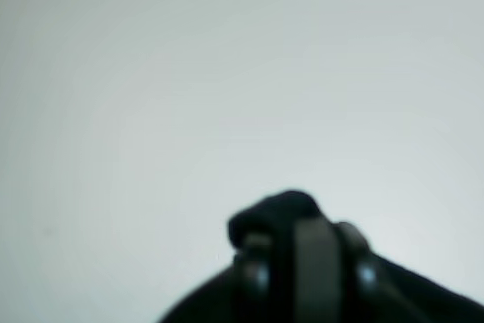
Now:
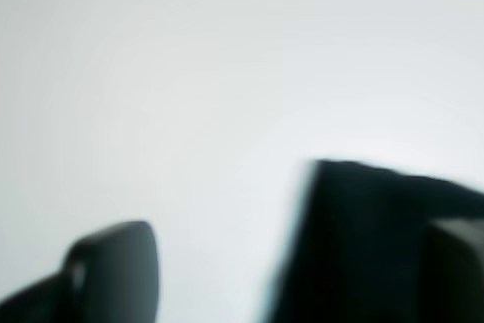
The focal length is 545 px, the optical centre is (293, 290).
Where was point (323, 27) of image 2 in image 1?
[242, 146]
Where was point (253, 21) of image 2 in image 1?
[177, 143]
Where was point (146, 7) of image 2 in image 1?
[76, 134]
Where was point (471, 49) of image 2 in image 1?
[379, 162]
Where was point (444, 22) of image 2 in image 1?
[354, 137]
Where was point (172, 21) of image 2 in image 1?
[100, 146]
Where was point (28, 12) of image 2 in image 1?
out of view
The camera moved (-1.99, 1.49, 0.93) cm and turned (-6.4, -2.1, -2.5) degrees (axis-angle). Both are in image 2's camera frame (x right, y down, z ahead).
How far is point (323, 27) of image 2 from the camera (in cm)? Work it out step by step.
Same point in image 1: (242, 146)
Lens distortion: small
Corrected for the turn = (242, 146) rotated by (6.4, 2.1, 2.5) degrees = (268, 77)
Shift in x = 268 - 323 = -55 px
Pixels from centre = 268 - 293 = -25 px
Depth = (focal length * move right - pixels from centre * move ahead) / shift = (545 * (-1.99) - (-25) * 0.93) / (-55) = (-1084.55 - (-23.25)) / (-55) = -1061.3 / (-55) = 19.3 cm
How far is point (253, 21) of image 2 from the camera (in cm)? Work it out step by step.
Same point in image 1: (177, 143)
Lens distortion: small
Corrected for the turn = (177, 143) rotated by (6.4, 2.1, 2.5) degrees = (202, 72)
Shift in x = 202 - 253 = -51 px
Pixels from centre = 202 - 293 = -91 px
Depth = (focal length * move right - pixels from centre * move ahead) / shift = (545 * (-1.99) - (-91) * 0.93) / (-51) = (-1084.55 - (-84.63)) / (-51) = -999.92 / (-51) = 19.6 cm
